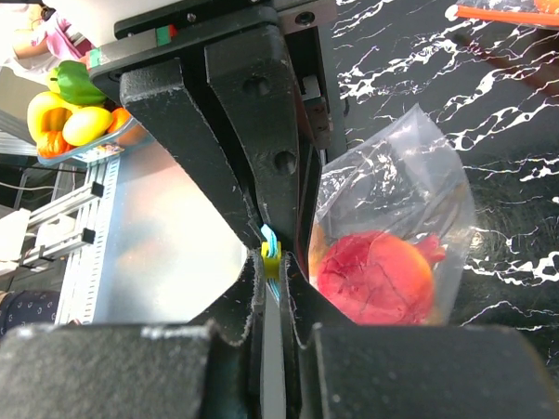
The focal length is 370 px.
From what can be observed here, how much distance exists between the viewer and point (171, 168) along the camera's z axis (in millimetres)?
678

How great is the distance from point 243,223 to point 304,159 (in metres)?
0.041

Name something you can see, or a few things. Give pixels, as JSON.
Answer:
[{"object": "red fruit", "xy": [375, 276]}]

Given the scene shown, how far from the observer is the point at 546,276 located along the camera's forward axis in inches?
12.87

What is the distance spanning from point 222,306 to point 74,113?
2.450 feet

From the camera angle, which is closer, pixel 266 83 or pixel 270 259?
pixel 266 83

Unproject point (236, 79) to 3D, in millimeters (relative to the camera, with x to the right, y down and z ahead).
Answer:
(-12, -36, 100)

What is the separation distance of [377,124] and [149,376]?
0.483 metres

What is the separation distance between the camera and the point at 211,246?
55.6 centimetres

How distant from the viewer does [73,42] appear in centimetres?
119.7

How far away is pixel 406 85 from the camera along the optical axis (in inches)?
18.68

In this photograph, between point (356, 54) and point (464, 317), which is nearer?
point (464, 317)

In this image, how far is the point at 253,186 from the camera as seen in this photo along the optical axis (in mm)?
140

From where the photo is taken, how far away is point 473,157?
39.8 centimetres

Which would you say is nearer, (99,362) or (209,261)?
(99,362)

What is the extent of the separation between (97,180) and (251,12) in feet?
2.702

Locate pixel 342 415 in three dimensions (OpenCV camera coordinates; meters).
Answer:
(0.005, 0.017, 0.029)

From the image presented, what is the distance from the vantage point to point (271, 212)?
0.140 m
